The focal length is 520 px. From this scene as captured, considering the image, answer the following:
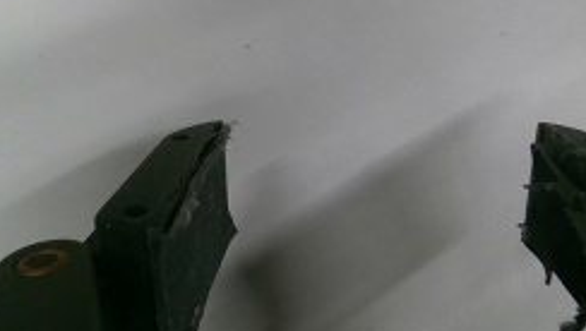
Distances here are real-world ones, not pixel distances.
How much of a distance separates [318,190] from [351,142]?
0.014 m

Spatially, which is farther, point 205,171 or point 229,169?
point 229,169

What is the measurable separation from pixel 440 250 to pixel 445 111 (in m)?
0.034

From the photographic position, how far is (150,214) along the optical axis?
72 mm

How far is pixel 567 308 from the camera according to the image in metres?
0.122

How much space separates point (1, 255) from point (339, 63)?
85mm

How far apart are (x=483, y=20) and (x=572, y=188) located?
7.1 cm

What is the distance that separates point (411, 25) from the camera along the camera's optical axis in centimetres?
13.0

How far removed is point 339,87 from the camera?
0.413 ft

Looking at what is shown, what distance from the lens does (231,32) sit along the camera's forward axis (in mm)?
126

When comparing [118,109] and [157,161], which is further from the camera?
[118,109]

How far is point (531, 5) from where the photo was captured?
133 millimetres

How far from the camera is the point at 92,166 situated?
11.9 centimetres

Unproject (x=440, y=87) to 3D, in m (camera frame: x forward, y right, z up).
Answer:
(0.128, 0.037, 0.020)

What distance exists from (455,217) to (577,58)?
5.6 cm

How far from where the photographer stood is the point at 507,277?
0.399ft

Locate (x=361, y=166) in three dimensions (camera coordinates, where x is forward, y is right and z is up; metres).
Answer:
(0.123, 0.016, 0.000)

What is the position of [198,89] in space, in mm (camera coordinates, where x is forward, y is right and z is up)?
(123, -22, 18)

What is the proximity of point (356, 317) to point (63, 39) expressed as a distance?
9.2 cm

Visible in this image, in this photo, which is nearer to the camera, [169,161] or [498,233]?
[169,161]

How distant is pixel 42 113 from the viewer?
0.120 m
